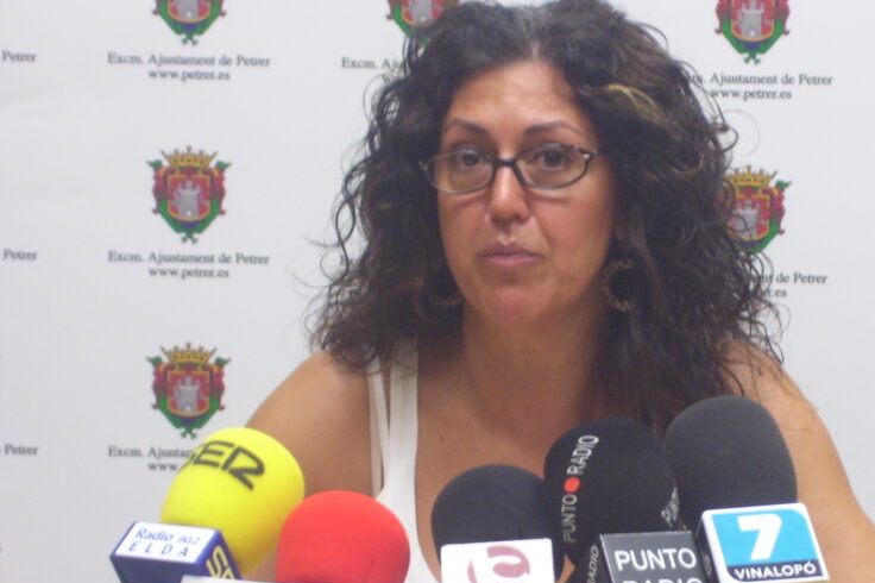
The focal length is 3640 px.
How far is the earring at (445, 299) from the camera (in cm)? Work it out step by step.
Opposite edges: (427, 297), (464, 297)
Physical size: about 2.8 cm
Size in the image = 464 - 427 = 37 px
Distance from the camera = focal length * physical size / size in the image = 3640 * 2.8 / 37 = 275.5 cm
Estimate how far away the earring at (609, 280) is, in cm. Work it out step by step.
Opposite edges: (621, 257), (622, 313)
Physical size: about 4.3 cm
Size in the image = sqrt((622 - 621)^2 + (313 - 257)^2) = 56 px
Distance from the camera = focal length * physical size / size in the image = 3640 * 4.3 / 56 = 279.5 cm
